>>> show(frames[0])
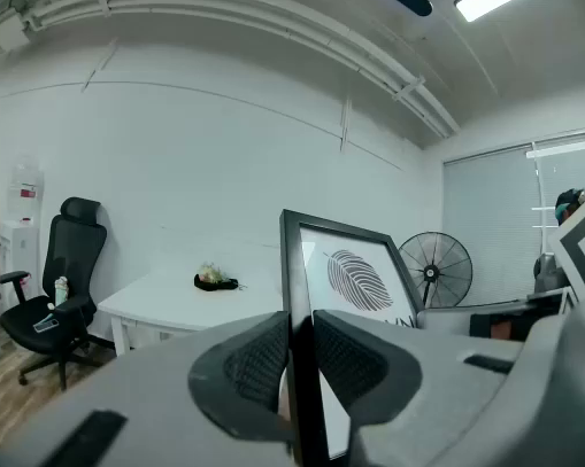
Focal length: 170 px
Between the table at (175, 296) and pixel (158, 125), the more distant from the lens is pixel (158, 125).
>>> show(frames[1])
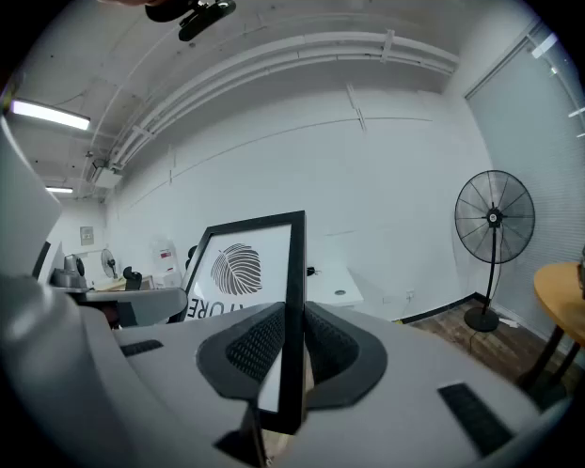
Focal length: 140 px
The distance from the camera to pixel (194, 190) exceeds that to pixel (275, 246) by 142.7 centimetres.
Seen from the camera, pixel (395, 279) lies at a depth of 115.3 centimetres.
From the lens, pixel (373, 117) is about 108.2 centimetres away.
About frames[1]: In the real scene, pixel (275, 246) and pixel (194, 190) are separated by 197.3 centimetres, point to point.
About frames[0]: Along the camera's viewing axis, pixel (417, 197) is 191.8 centimetres out.
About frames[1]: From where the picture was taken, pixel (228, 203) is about 146.6 centimetres away.
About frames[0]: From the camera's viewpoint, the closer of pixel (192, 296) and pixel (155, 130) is pixel (192, 296).
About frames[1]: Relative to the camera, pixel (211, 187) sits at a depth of 150.6 centimetres.
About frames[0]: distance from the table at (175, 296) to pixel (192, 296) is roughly 9.3 centimetres
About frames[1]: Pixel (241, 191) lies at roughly 142.3 centimetres from the camera.
